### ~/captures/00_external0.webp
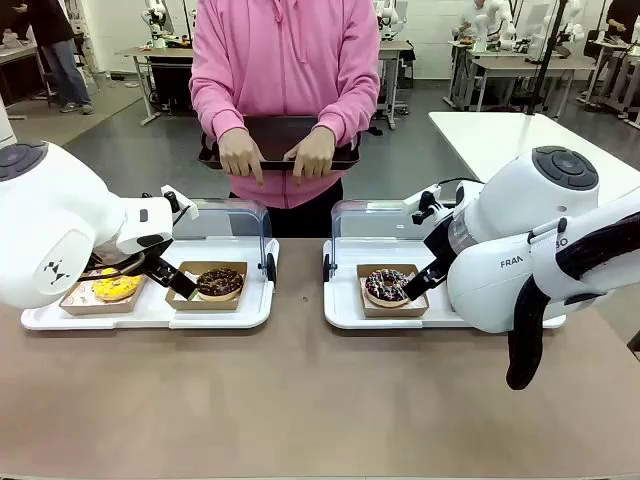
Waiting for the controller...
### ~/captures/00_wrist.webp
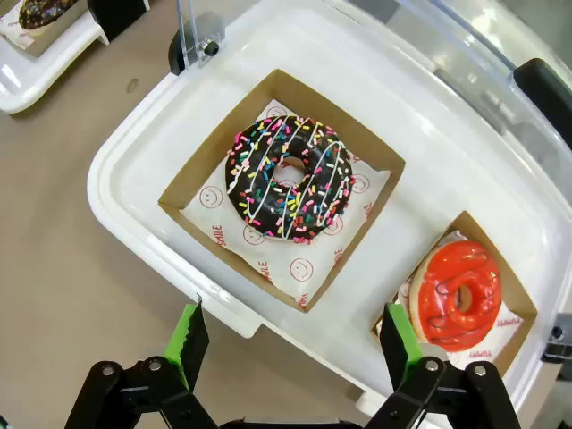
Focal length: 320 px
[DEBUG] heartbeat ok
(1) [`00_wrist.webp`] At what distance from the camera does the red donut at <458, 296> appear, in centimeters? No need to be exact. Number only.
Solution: 23
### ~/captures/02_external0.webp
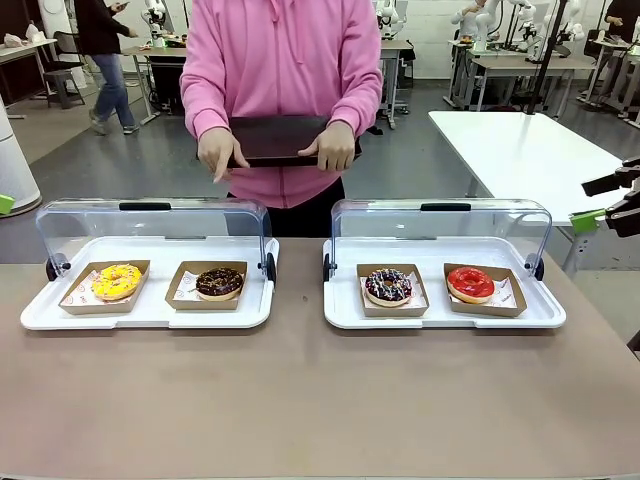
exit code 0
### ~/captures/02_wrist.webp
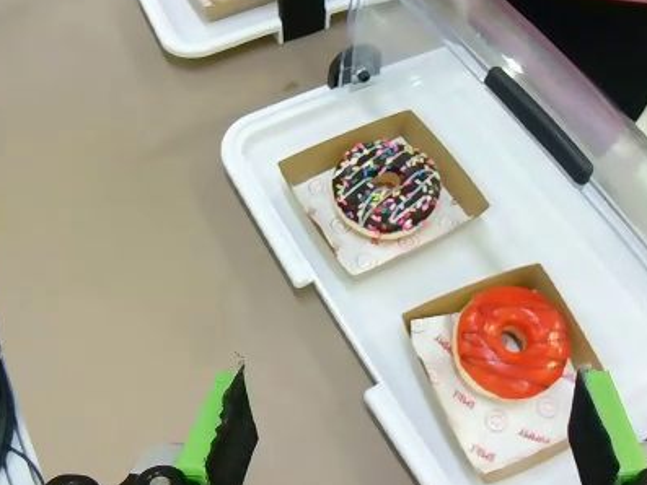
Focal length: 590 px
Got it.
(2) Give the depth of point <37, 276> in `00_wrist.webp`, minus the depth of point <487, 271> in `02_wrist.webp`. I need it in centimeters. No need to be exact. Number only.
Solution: -27
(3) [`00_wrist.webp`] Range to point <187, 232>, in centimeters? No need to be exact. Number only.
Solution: 23
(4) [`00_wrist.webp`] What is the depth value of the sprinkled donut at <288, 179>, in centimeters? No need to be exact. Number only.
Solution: 24
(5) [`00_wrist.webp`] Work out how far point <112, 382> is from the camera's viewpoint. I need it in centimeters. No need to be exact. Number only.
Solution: 8
